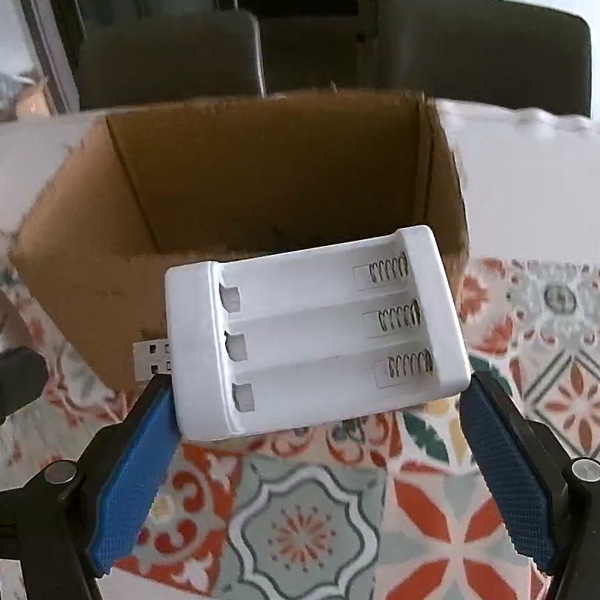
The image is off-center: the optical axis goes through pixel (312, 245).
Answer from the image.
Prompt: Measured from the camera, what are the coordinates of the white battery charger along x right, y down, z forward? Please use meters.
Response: (-0.005, 0.020, 0.115)

